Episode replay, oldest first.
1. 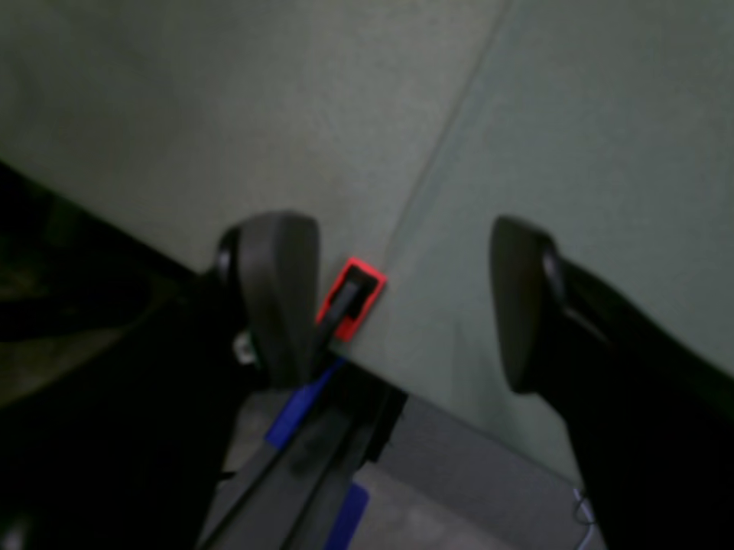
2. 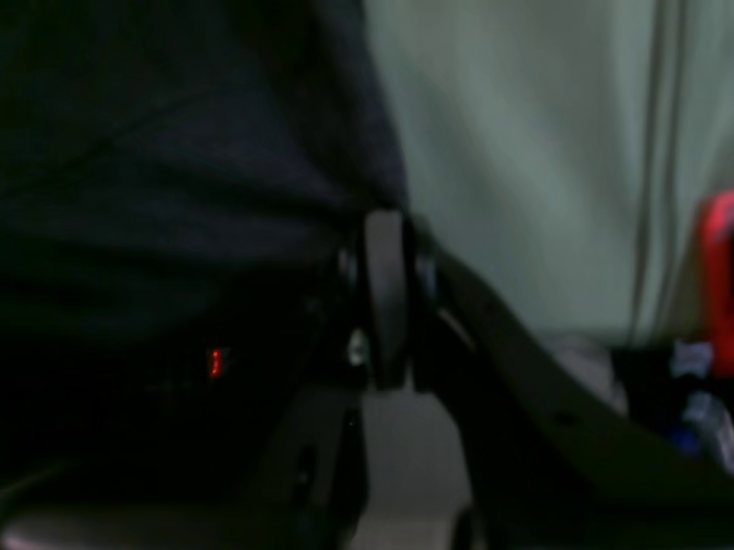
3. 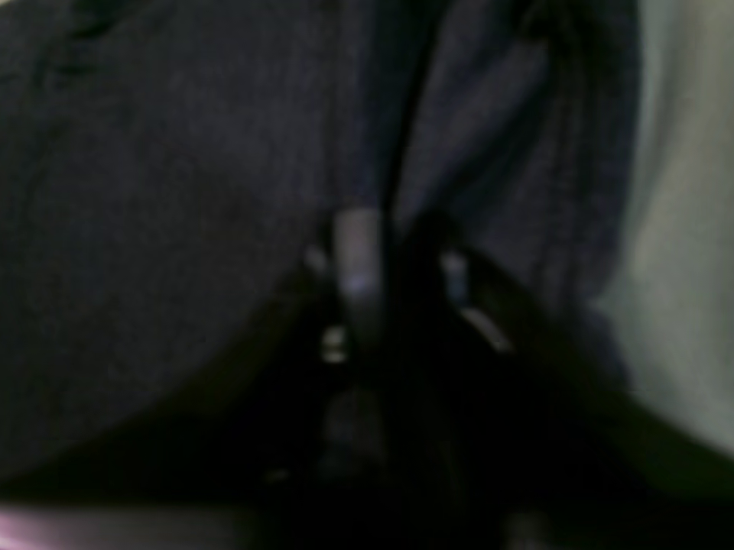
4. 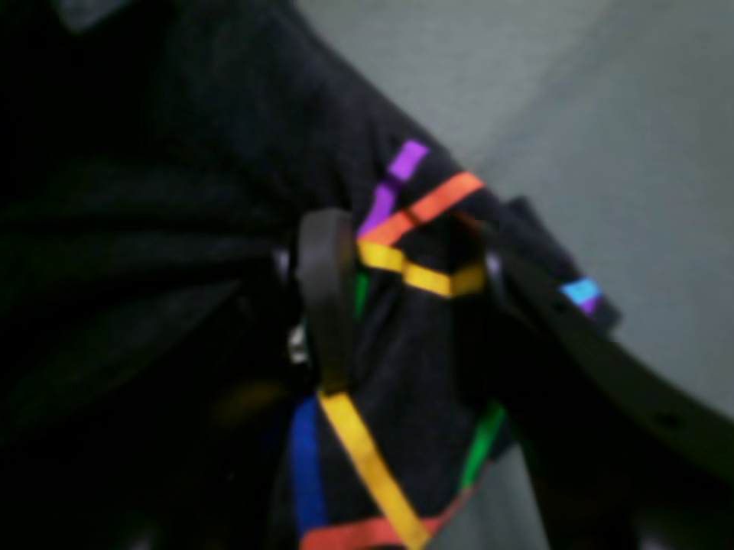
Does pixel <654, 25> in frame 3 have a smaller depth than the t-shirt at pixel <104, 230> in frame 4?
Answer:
yep
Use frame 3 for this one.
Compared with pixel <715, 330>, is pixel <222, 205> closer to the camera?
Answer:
nope
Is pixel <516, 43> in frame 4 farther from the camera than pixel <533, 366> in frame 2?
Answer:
yep
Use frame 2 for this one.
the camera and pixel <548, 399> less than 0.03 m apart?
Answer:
nope
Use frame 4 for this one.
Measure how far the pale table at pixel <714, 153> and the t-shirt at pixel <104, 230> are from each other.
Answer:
~0.184 m
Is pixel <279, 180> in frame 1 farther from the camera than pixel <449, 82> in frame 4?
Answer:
yep
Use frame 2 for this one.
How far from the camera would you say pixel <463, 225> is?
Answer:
~0.155 m
